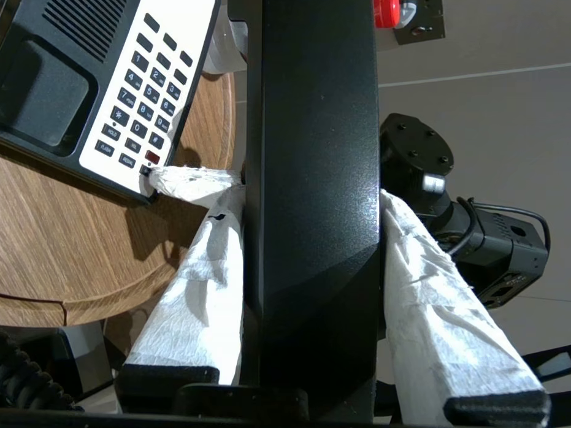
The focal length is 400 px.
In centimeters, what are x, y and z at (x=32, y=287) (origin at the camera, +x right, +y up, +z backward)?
(-17.6, -5.1, -27.2)

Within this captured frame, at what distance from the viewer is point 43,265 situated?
0.918 ft

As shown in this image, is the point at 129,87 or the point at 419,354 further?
the point at 129,87

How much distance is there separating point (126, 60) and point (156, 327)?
0.270 metres

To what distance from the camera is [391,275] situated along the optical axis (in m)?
0.090

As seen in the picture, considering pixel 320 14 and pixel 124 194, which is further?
pixel 124 194

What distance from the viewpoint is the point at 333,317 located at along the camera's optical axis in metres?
0.094

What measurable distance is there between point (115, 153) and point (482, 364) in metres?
0.282

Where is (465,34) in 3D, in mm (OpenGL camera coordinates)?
(349, 347, -790)

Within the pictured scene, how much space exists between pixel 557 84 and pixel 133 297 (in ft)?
3.078

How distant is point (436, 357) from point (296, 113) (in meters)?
0.061

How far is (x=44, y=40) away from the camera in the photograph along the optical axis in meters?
0.236

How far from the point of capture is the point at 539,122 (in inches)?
34.21

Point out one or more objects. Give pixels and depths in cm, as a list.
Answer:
- handset (314, 148): 9.7 cm

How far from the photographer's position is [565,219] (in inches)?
32.71

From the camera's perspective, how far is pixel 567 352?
297 millimetres

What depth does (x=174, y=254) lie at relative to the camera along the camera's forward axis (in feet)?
1.324
